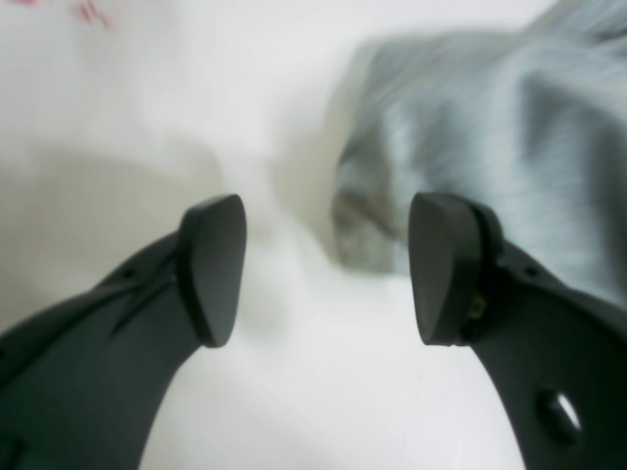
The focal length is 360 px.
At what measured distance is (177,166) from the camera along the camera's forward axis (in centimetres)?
18.8

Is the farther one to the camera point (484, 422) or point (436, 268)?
point (484, 422)

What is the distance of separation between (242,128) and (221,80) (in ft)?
0.097

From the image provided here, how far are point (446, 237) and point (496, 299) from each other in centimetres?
1.8

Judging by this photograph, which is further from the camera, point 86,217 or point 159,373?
point 86,217

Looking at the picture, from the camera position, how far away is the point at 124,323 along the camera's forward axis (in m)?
0.071

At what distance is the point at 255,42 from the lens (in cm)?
19.4

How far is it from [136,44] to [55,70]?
0.155 feet

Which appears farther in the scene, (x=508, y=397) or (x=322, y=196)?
(x=322, y=196)

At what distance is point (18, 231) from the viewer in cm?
19.2

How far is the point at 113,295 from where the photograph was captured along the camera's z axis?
0.071m

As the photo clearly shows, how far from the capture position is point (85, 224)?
188 millimetres

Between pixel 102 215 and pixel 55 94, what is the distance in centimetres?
7.5

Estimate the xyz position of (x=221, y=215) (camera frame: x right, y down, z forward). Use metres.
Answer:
(-0.026, -0.006, 0.103)

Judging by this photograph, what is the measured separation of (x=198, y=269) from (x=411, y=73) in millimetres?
152

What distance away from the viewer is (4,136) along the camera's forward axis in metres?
0.200

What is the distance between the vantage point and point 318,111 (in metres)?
0.186

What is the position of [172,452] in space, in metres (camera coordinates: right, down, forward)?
(-0.064, 0.100, 0.166)

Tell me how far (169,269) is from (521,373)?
81mm

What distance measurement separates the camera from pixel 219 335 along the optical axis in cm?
10.0

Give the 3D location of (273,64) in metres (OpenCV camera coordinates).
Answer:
(-0.021, -0.091, 0.191)
